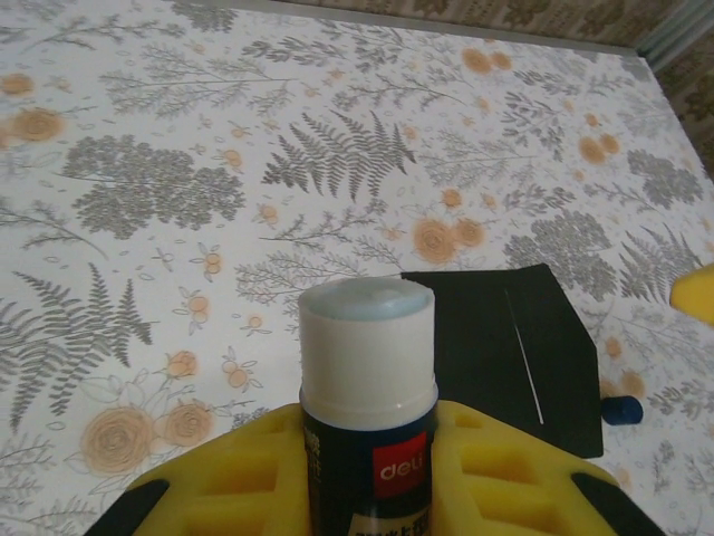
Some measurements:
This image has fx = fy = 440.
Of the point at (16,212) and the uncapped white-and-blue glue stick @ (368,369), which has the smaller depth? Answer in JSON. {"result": "uncapped white-and-blue glue stick @ (368,369)"}
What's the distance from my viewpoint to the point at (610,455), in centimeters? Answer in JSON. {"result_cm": 38.6}
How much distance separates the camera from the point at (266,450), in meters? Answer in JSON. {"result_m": 0.072}
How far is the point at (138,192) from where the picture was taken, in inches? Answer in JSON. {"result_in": 13.1}
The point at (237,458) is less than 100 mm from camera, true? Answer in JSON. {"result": true}
